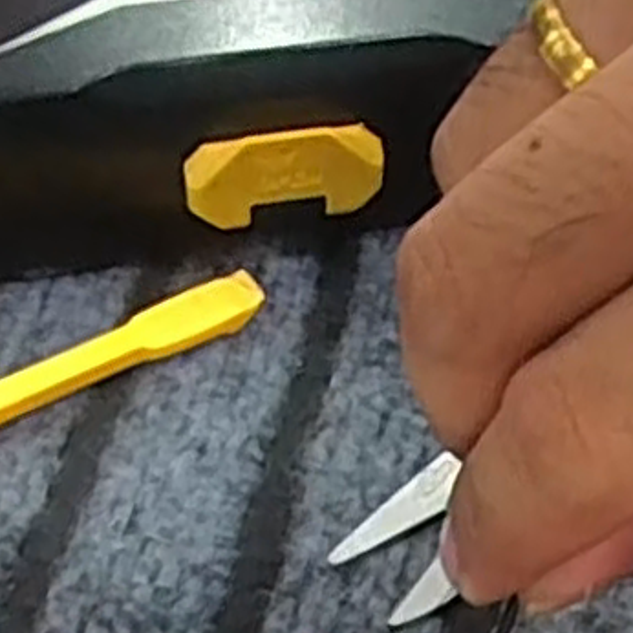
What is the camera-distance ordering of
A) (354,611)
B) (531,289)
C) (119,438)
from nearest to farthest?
(531,289) → (354,611) → (119,438)

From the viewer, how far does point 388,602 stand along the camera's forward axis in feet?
0.652

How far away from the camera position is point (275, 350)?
23.3 centimetres

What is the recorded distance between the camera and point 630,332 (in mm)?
121

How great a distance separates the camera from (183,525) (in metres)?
0.207

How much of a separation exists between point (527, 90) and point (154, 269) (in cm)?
12.0

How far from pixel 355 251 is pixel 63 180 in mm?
61

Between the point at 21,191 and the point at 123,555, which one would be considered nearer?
the point at 123,555

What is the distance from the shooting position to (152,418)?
223 millimetres

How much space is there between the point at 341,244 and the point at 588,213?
0.131 meters

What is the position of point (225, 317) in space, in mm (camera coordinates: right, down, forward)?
(-17, 0, 232)

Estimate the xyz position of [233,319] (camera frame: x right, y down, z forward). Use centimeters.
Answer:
(-1.6, 0.1, 23.2)

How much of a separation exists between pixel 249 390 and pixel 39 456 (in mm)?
40

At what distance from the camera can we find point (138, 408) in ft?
0.734

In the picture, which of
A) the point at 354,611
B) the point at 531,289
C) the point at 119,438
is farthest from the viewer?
the point at 119,438

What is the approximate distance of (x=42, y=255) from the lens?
244 millimetres

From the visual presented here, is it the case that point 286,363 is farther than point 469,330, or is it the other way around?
point 286,363

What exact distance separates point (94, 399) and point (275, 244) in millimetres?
51

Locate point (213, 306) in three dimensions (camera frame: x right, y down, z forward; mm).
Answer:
(-20, -2, 232)

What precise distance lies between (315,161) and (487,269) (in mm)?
101

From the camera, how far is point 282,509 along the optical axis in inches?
8.26

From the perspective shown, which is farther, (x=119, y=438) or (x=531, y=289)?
(x=119, y=438)

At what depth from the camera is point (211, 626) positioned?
195 mm
